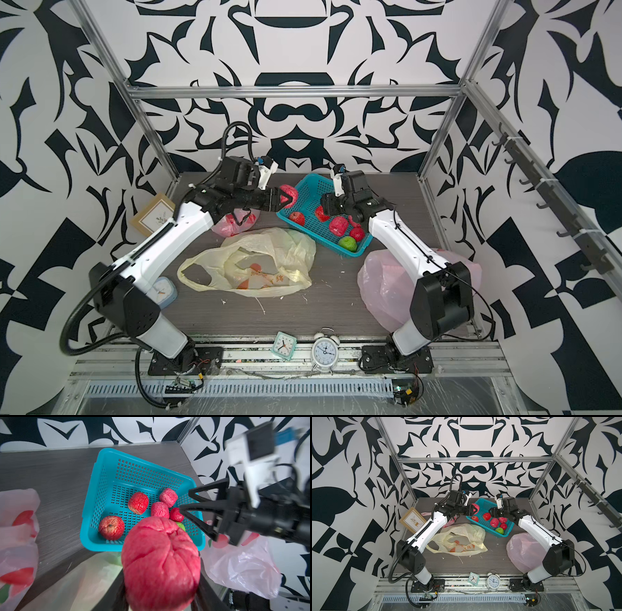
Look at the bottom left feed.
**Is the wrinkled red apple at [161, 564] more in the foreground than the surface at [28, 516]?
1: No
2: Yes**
2

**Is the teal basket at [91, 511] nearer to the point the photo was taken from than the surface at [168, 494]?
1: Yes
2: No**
1

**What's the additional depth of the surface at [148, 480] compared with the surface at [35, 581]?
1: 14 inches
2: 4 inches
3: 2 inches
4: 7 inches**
4

